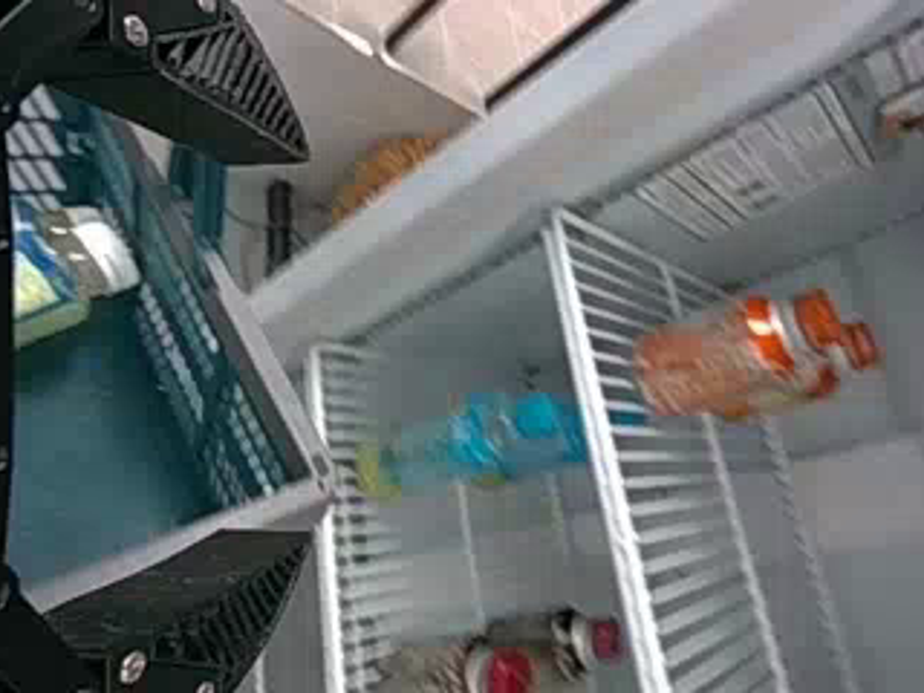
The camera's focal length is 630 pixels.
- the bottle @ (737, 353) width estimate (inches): 2
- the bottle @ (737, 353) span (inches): 5
